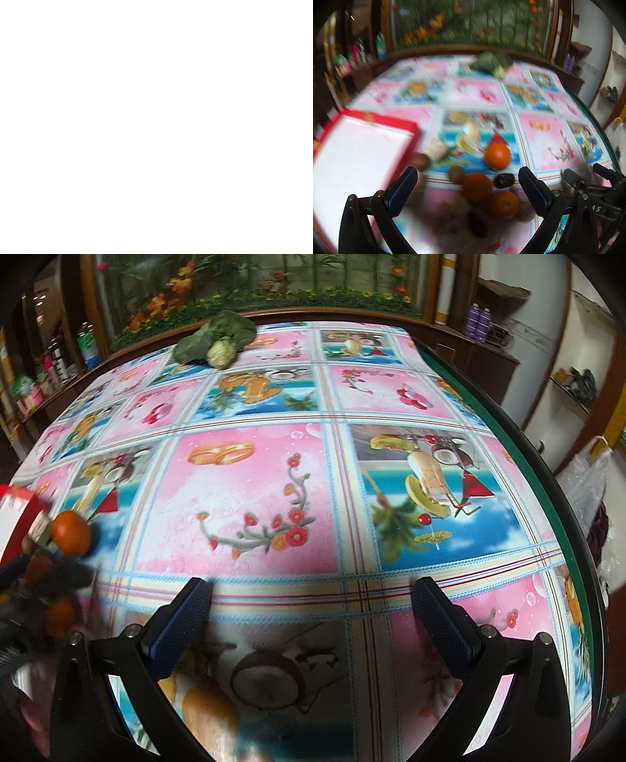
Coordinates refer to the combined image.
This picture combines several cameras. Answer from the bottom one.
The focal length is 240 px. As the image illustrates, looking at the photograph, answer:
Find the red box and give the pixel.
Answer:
[16,505]

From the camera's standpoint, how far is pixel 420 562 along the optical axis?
119 mm

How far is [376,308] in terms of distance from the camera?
0.836 metres

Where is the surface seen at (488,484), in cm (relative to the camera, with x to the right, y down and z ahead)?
(14.4, -2.1, 15.4)

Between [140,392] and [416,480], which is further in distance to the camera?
[140,392]

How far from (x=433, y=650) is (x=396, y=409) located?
0.206 metres

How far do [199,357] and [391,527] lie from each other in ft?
1.153

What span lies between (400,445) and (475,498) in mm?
71

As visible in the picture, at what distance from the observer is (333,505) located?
0.142 meters

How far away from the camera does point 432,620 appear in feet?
0.277

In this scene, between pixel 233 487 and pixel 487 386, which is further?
pixel 487 386

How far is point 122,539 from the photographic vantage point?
12.6cm

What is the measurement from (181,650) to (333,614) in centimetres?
6.9

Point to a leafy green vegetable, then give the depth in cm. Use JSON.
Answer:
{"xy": [219, 342], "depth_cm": 26.1}

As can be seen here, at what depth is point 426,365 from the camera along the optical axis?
313 mm

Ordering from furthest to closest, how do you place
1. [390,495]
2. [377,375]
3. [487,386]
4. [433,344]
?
1. [487,386]
2. [433,344]
3. [377,375]
4. [390,495]

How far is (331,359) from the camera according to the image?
29.2cm

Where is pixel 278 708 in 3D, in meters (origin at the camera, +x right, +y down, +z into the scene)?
(-0.014, 0.086, 0.078)

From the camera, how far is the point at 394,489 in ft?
0.490
